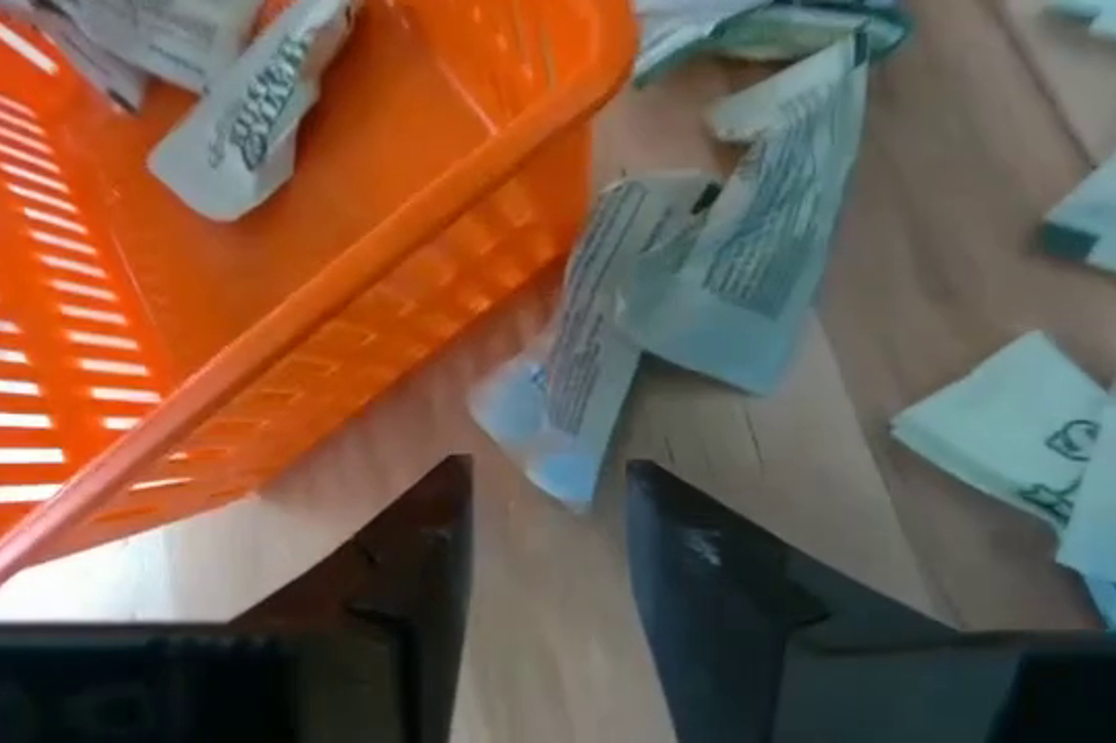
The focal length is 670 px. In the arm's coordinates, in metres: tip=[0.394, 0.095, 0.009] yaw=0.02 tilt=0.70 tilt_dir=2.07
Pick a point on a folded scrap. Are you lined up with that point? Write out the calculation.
Folded scrap: at (586, 363)
Spot straight below the gripper: (562, 496)
Error right in the image: about 0.005 m
Error up in the image: about 0.022 m
Image right, in the arm's axes = (cos(yaw), sin(yaw)) = (cos(0.02), sin(0.02)) = (1.000, 0.020)
Image up, in the arm's axes = (-sin(yaw), cos(yaw)) = (-0.020, 1.000)
Move = error right * image right + error up * image up = 0.005 * (1.000, 0.020) + 0.022 * (-0.020, 1.000) = (0.005, 0.022) m
Goal = tip + move = (0.394, 0.095) + (0.005, 0.022) = (0.399, 0.117) m
Length of the move = sqrt(0.005^2 + 0.022^2) = 0.023 m
Lined up (within 0.02 m)? 0.023 >= 0.02, so no
